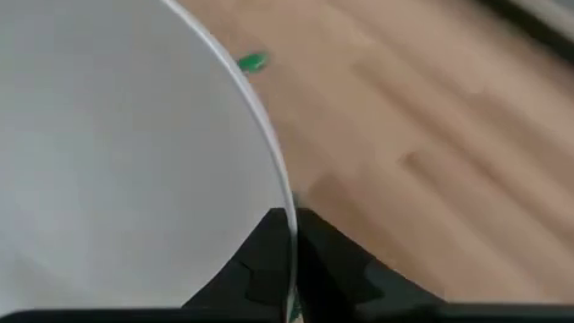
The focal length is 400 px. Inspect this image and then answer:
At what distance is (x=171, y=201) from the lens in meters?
0.129

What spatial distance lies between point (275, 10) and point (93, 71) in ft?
1.289

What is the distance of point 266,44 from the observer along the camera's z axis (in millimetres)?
470

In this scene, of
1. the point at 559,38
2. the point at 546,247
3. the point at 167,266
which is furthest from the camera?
the point at 559,38

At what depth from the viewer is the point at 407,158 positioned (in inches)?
16.52

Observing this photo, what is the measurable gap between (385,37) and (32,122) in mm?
394

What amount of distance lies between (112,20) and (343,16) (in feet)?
1.297

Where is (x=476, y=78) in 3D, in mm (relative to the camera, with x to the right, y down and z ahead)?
(196, -85, 426)

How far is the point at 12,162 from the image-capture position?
137 millimetres

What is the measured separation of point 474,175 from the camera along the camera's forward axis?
1.334ft

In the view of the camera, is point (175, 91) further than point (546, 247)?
No

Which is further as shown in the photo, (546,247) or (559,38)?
(559,38)

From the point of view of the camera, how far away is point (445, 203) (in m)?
0.405

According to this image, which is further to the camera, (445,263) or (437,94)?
(437,94)

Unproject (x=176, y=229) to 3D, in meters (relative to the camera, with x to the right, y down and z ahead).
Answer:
(-0.037, 0.023, 0.130)

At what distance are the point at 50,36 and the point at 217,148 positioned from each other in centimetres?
6.1

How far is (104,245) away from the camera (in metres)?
0.140

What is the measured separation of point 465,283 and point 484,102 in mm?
181

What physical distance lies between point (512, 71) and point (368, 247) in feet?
0.762

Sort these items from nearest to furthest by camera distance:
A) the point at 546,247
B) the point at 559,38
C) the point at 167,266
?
1. the point at 167,266
2. the point at 546,247
3. the point at 559,38

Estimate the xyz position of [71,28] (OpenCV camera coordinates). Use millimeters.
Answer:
(-63, -39, 112)

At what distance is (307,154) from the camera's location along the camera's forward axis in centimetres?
43.5

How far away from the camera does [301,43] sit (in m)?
0.464
